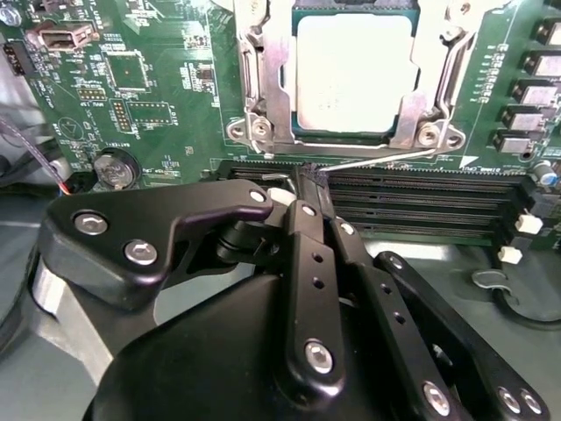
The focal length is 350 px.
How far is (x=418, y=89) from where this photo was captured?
12.9cm

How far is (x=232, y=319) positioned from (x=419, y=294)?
2.44 inches

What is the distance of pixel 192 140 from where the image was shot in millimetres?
165

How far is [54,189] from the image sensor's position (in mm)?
220

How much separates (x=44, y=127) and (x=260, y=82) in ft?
0.444

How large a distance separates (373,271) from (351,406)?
0.044 meters

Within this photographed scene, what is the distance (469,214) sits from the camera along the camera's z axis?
0.165 m

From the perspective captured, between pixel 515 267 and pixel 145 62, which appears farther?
pixel 515 267

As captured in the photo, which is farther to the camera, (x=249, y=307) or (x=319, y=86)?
(x=319, y=86)

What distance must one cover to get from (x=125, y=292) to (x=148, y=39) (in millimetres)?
110

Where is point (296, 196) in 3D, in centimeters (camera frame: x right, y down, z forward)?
(0.6, -0.4, 13.3)

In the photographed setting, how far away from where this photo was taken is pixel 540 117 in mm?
128

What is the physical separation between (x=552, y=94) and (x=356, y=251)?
9.1cm

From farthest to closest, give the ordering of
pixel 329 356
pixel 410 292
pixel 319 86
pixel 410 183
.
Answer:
pixel 410 183 → pixel 319 86 → pixel 410 292 → pixel 329 356

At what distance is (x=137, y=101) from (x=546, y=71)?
0.160 metres

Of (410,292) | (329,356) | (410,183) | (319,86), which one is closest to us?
(329,356)

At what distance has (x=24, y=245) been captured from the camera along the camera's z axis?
20.1cm

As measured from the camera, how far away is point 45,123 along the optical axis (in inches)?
7.44

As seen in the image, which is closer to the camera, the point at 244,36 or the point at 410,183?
the point at 244,36

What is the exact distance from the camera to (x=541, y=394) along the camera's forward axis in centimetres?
13.6

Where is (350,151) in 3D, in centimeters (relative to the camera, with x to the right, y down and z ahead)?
(3.1, -2.5, 15.2)

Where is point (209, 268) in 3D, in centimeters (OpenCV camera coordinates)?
(-2.3, 2.0, 11.2)

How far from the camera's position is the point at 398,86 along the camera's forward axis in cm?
12.8
